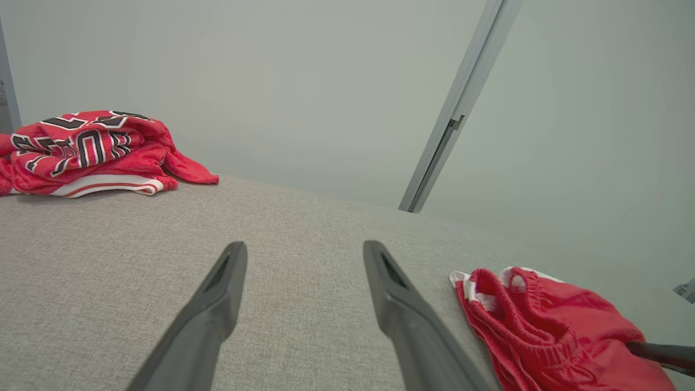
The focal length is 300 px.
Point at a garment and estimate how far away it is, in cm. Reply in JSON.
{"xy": [81, 153], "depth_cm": 27.6}
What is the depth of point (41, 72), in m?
0.61
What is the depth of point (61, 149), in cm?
27.6
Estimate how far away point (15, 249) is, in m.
0.23
